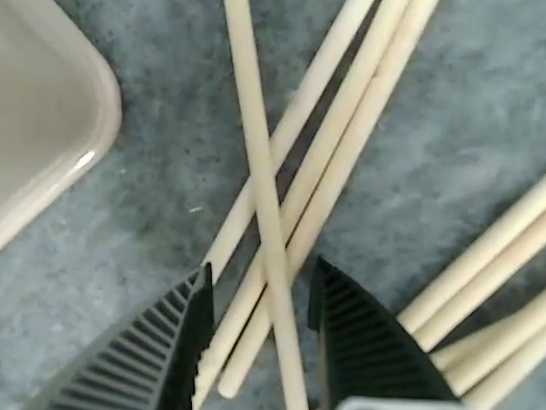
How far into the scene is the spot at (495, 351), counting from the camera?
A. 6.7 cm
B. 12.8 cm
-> B
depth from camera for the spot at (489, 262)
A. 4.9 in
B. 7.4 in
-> A
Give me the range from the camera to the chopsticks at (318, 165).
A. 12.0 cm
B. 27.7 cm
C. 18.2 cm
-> A
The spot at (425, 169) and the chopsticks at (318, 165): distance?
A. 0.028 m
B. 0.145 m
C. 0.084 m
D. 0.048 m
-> A
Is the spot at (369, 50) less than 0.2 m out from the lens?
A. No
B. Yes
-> B
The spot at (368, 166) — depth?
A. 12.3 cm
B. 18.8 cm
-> A
